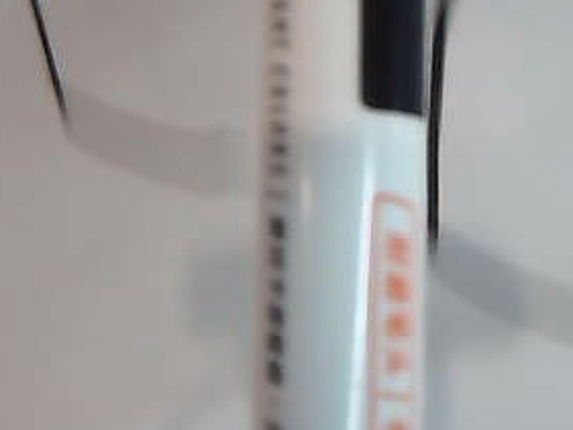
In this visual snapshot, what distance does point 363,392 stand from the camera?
0.079 meters

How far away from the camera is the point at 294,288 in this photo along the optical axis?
8.1cm

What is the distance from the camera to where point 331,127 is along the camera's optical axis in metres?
0.081

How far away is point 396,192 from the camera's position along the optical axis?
0.082 m

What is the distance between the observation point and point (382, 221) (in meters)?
0.081

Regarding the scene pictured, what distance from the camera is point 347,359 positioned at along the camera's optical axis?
0.080 meters

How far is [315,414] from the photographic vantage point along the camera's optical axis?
79 millimetres

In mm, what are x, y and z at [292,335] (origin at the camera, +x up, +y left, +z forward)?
(-10, -1, 81)

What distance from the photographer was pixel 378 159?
81 mm

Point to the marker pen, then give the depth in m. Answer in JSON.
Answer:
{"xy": [345, 280], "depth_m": 0.080}

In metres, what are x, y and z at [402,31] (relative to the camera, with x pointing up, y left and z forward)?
(0.017, -0.010, 0.083)
